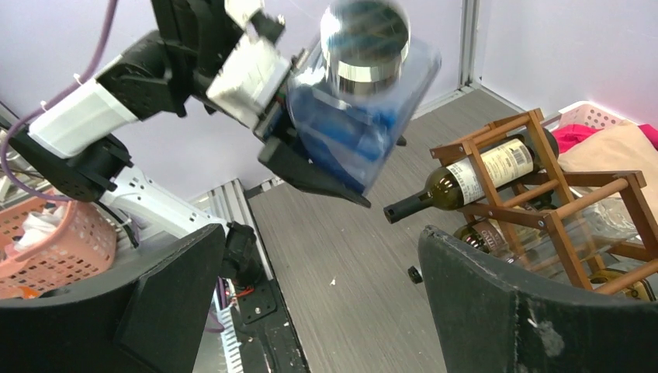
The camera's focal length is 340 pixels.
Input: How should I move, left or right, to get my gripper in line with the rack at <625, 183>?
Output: Should be right.
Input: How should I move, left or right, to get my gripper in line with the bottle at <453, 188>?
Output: Should be right.
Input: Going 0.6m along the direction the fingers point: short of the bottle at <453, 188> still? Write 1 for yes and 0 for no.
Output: 0
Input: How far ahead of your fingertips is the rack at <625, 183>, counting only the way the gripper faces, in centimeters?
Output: 17.5cm.
